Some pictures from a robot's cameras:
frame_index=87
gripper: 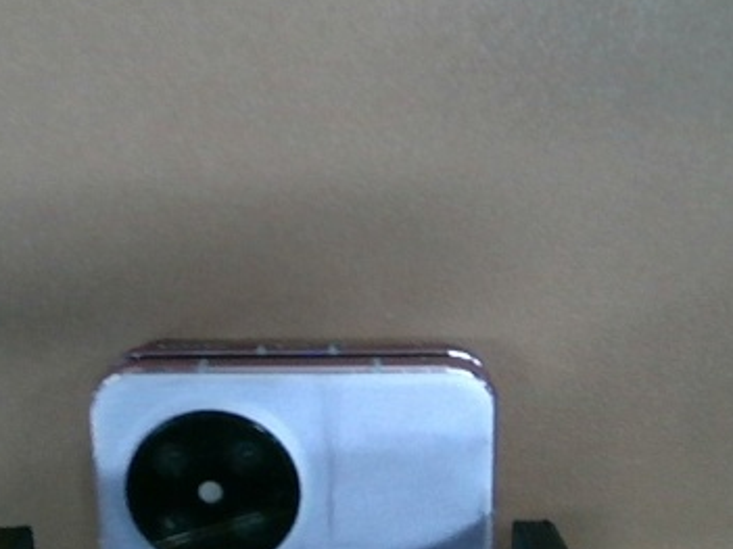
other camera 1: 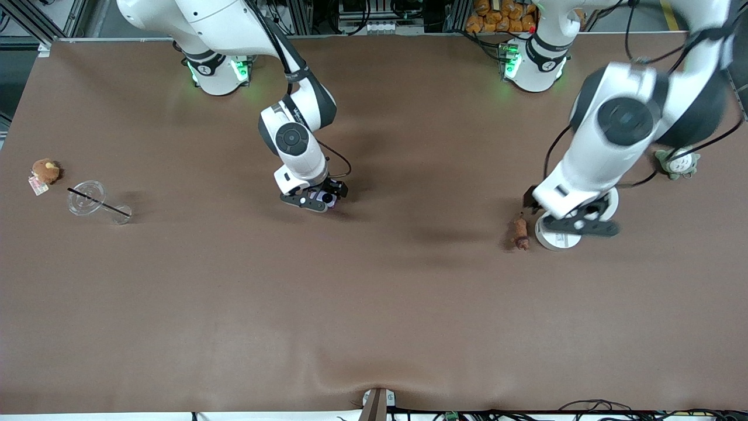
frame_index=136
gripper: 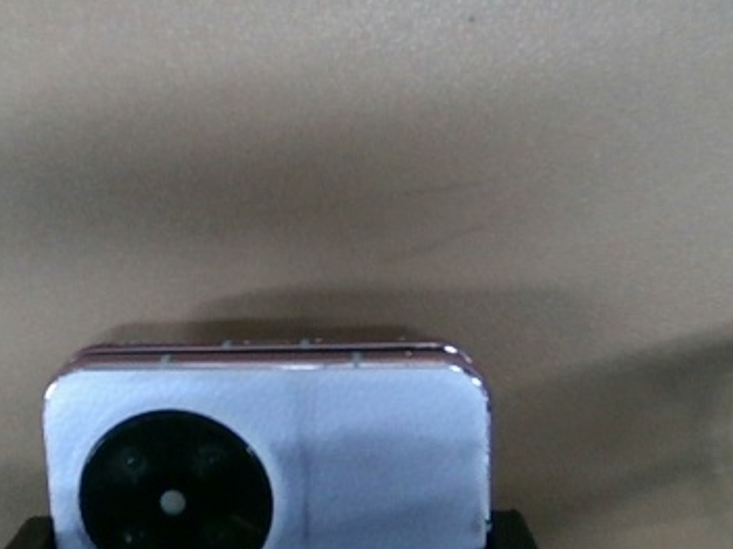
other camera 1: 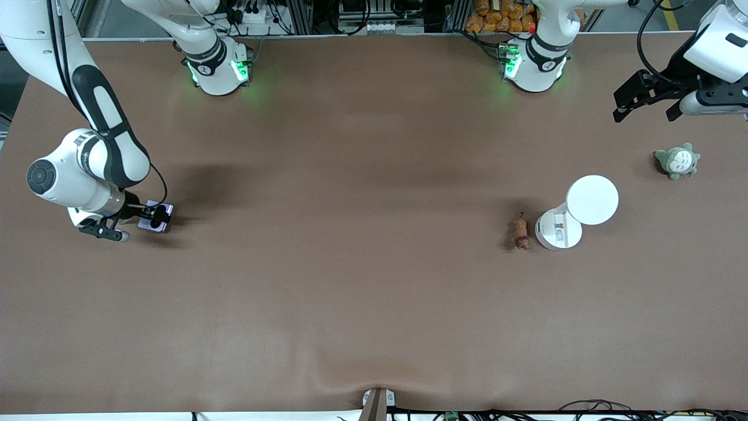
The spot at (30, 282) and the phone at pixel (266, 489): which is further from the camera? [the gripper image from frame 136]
the spot at (30, 282)

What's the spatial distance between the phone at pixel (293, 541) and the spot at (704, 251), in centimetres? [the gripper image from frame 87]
around 9.1 centimeters

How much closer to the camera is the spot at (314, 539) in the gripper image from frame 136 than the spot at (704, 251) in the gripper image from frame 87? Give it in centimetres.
2.2 centimeters

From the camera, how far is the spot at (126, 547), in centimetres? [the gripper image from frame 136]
around 12.7 centimeters

